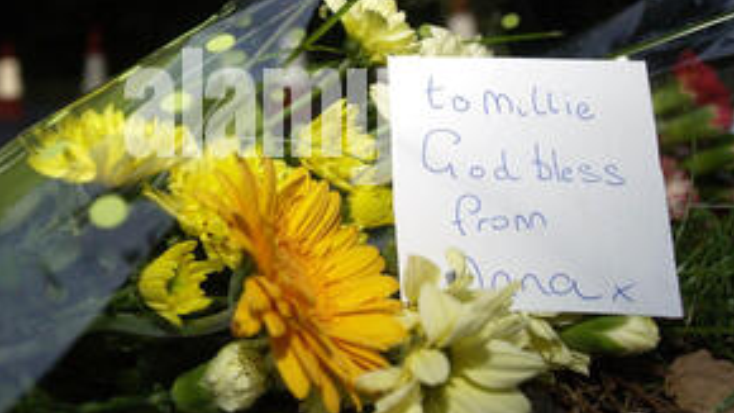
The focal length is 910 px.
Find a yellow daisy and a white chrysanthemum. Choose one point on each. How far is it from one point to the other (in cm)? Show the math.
Yellow daisy: pixel (307, 282), depth ≈ 31.3 cm
White chrysanthemum: pixel (449, 371), depth ≈ 30.5 cm
Difference across the image ≈ 5.5 cm
Depth difference = 31.3 - 30.5 = 0.8 cm
Straight-line distance = √(difference across the image² + depth difference²) = √(5.5² + 0.8²) = 5.6 cm
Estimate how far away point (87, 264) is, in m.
0.30
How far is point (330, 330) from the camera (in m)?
0.31
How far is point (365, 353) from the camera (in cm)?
30.6
